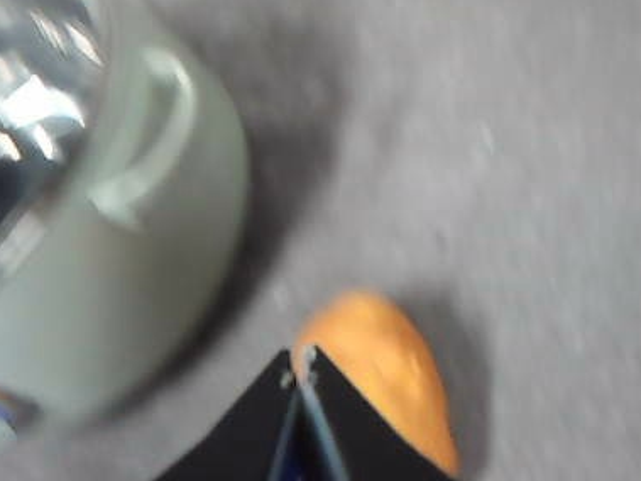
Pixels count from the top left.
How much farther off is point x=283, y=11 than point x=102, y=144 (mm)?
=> 173 millimetres
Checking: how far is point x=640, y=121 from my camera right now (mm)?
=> 346 millimetres
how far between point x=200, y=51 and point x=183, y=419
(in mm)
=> 240 millimetres
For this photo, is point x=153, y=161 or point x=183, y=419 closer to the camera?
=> point x=153, y=161
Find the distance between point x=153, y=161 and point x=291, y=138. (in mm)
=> 131 millimetres
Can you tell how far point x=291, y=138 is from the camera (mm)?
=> 434 millimetres
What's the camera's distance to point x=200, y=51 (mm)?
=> 497 millimetres
